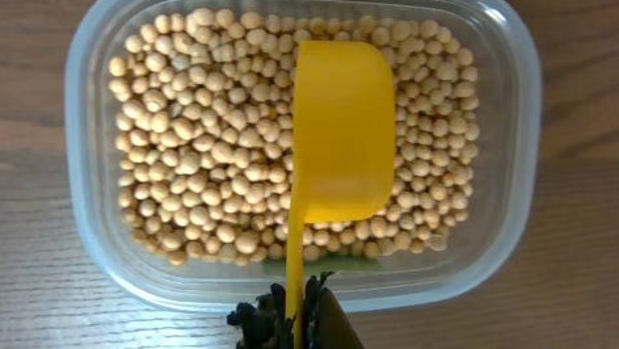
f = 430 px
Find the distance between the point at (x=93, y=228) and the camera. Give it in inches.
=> 5.3 inches.
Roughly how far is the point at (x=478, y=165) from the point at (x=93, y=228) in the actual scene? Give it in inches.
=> 5.7 inches.
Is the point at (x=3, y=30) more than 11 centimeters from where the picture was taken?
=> Yep.
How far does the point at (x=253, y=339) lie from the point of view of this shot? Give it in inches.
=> 3.0 inches.
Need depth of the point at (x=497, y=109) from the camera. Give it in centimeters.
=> 16.3 centimeters.
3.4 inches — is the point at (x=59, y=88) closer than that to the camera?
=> Nope.
